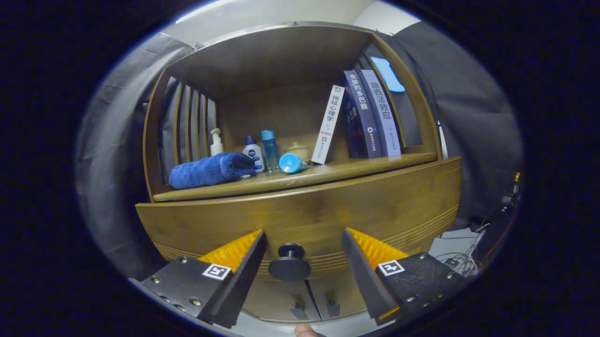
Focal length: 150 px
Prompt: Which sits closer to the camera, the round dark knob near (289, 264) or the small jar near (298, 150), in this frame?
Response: the round dark knob

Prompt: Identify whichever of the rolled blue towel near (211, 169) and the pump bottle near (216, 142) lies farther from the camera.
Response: the pump bottle

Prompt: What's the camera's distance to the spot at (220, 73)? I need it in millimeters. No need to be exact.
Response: around 304 millimeters

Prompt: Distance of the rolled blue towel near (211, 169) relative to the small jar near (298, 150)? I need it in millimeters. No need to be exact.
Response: around 245 millimeters

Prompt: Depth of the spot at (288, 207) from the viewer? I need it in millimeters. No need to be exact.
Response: around 160 millimeters

